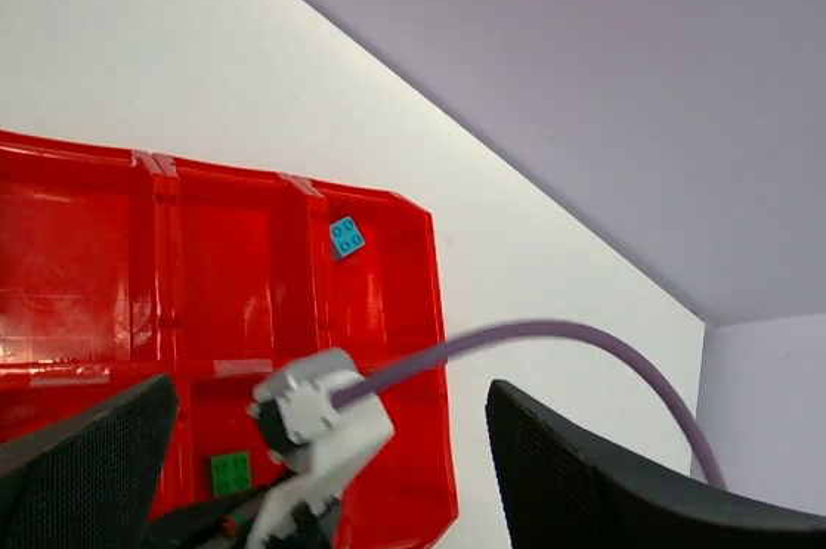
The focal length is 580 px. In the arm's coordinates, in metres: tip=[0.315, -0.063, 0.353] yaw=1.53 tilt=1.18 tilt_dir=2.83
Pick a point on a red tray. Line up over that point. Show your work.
Red tray: pixel (118, 264)
Where the gripper would land: (101, 419)
Offset right in the picture ≈ 0.000 m
Offset up in the picture ≈ 0.120 m
Picture right, in the arm's axes = (cos(yaw), sin(yaw)) = (cos(1.53), sin(1.53)) = (0.041, 0.999)
Picture up, in the arm's axes = (-sin(yaw), cos(yaw)) = (-0.999, 0.041)
Move = offset right × picture right + offset up × picture up = 0.000 × (0.041, 0.999) + 0.120 × (-0.999, 0.041) = (-0.120, 0.005) m
Target = tip + move = (0.315, -0.063) + (-0.120, 0.005) = (0.195, -0.058) m
Length of the move = √((-0.120)² + 0.005²) = 0.120 m
Lined up already (within 0.02 m)? 0.120 ≥ 0.02, so no
